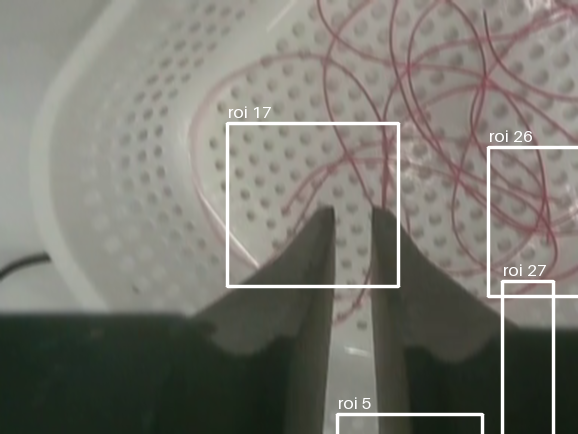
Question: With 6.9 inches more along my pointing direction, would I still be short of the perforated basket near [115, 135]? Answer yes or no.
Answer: no

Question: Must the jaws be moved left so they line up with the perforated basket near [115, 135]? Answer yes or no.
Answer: yes

